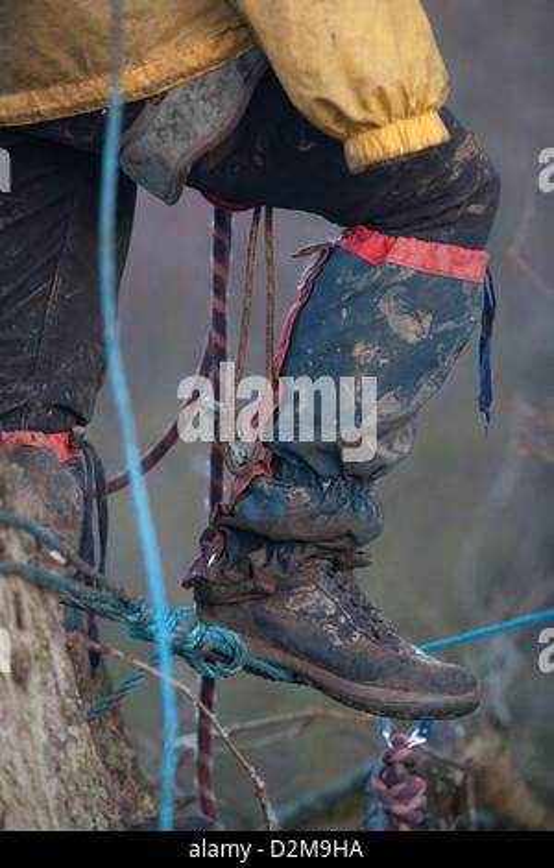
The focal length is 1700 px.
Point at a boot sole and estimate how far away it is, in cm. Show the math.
Position in the image: (357, 689)
Opposite edges: (198, 615), (475, 708)
Size in the image = sqrt((475 - 198)^2 + (708 - 615)^2) = 292 px
Real size ≈ 30.6 cm
Distance from the camera = focal length * real size / size in the image = 1700 * 30.6 / 292 = 178.2 cm
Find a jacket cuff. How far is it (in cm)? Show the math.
Position in the image: (394, 141)
Opposite edges: (346, 157), (444, 124)
Size in the image = sqrt((444 - 346)^2 + (157 - 124)^2) = 103 px
Real size ≈ 9.9 cm
Distance from the camera = focal length * real size / size in the image = 1700 * 9.9 / 103 = 163.4 cm
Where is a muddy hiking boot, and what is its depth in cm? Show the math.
Position in the image: (335, 641)
Opposite edges: (198, 575), (471, 708)
Size in the image = sqrt((471 - 198)^2 + (708 - 575)^2) = 304 px
Real size ≈ 32.1 cm
Distance from the camera = focal length * real size / size in the image = 1700 * 32.1 / 304 = 179.5 cm
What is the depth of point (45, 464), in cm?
178.1
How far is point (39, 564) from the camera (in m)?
1.480
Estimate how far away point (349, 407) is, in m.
1.766
